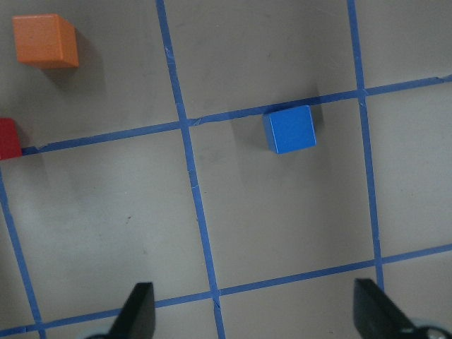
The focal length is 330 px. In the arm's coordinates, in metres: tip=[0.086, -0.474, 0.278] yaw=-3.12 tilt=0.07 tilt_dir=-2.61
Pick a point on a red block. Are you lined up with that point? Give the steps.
Red block: at (10, 146)
Where the gripper would land: (224, 196)
Offset right in the picture ≈ -0.258 m
Offset up in the picture ≈ 0.073 m
Picture right, in the arm's axes = (cos(yaw), sin(yaw)) = (cos(-3.12), sin(-3.12)) = (-1.000, -0.022)
Picture up, in the arm's axes = (-sin(yaw), cos(yaw)) = (0.022, -1.000)
Move = offset right * picture right + offset up * picture up = -0.258 * (-1.000, -0.022) + 0.073 * (0.022, -1.000) = (0.260, -0.067) m
Goal = tip + move = (0.086, -0.474) + (0.260, -0.067) = (0.346, -0.541) m
Distance to move = sqrt(0.260^2 + (-0.067)^2) = 0.268 m
Lined up (within 0.02 m)? 0.268 >= 0.02, so no
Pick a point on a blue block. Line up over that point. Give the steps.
Blue block: at (289, 127)
Where the gripper would land: (224, 196)
Offset right in the picture ≈ 0.076 m
Offset up in the picture ≈ 0.088 m
Picture right, in the arm's axes = (cos(yaw), sin(yaw)) = (cos(-3.12), sin(-3.12)) = (-1.000, -0.022)
Picture up, in the arm's axes = (-sin(yaw), cos(yaw)) = (0.022, -1.000)
Move = offset right * picture right + offset up * picture up = 0.076 * (-1.000, -0.022) + 0.088 * (0.022, -1.000) = (-0.074, -0.090) m
Goal = tip + move = (0.086, -0.474) + (-0.074, -0.090) = (0.012, -0.564) m
Distance to move = sqrt((-0.074)^2 + (-0.090)^2) = 0.117 m
Lined up to begin with (within 0.02 m)? 0.117 >= 0.02, so no
